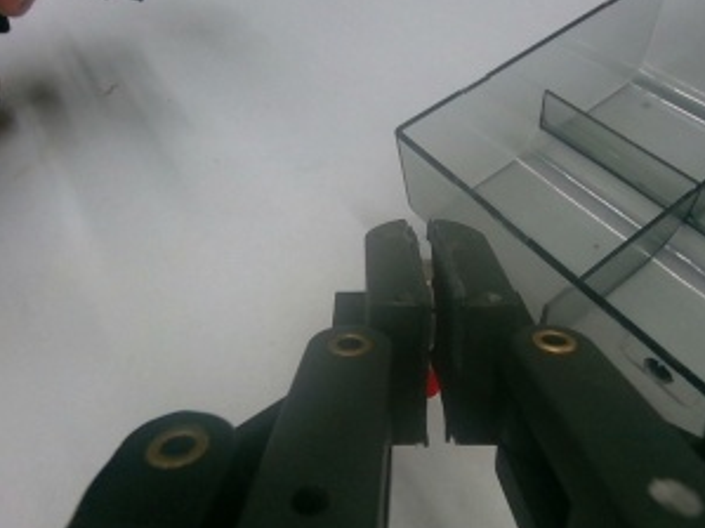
Q1. Is the distance from the camera to the surface at (366, 48) greater than the distance to the surface at (121, 427)?
A1. yes

Q2. 0.036 meters: is the surface at (354, 331) farther than that from the camera?
A2. yes

Q3. Does the surface at (583, 390) appear closer to the camera than the surface at (182, 34) in this picture?
A3. yes

Q4. Is the surface at (211, 354) less than 0.24 meters out from the lens?
A4. yes

Q5. camera to the surface at (34, 170) distance pls
A5. ~0.243 meters

Q6. Measure how far the surface at (583, 390) and the surface at (34, 170) are from each other.
A6. ~0.259 meters

Q7. Distance, the surface at (366, 48) to the surface at (354, 331)?
A7. ~0.206 meters

